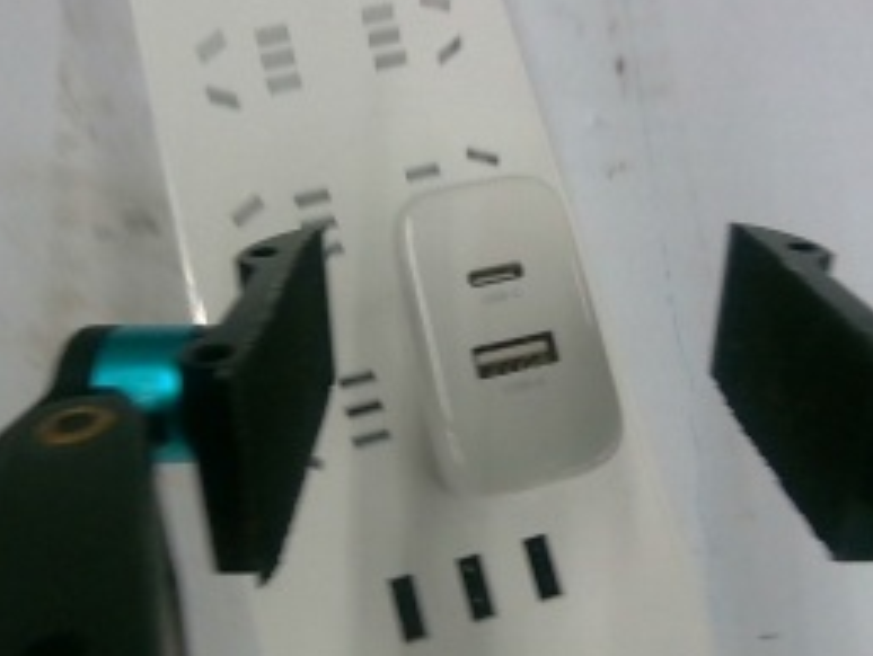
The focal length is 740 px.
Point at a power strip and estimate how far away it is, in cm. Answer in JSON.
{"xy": [458, 610], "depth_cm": 14.6}
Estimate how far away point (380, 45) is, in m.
0.17
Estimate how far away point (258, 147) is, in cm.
16.6
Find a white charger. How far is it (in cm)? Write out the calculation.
Pixel: (522, 407)
Opposite edges: (475, 185), (538, 482)
Apparent size = √((538 − 475)² + (482 − 185)²) = 304 px
True size ≈ 6.7 cm
Depth = focal length × true size / apparent size = 740 × 6.7 / 304 = 16.3 cm
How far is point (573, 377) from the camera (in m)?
0.16
